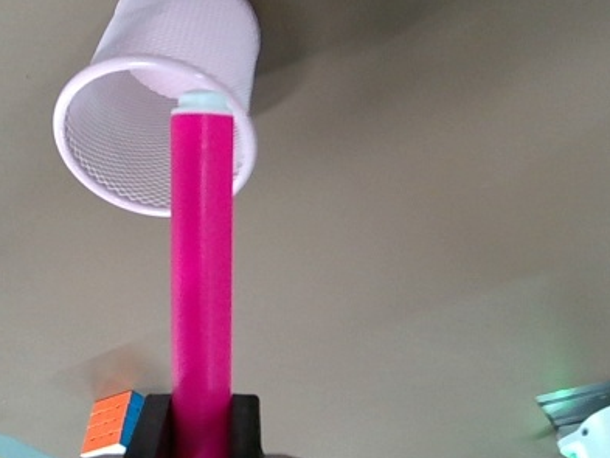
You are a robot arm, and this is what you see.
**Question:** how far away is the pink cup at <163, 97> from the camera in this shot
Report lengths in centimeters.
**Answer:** 35.2 centimeters

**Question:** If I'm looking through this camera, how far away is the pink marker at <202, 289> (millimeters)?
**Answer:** 138 millimeters

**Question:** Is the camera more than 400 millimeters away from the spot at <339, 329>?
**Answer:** yep

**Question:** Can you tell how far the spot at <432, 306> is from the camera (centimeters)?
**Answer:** 51.0 centimeters

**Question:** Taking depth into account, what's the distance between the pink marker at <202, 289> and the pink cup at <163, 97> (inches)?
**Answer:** 9.5 inches

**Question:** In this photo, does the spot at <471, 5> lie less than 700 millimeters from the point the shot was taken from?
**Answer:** yep

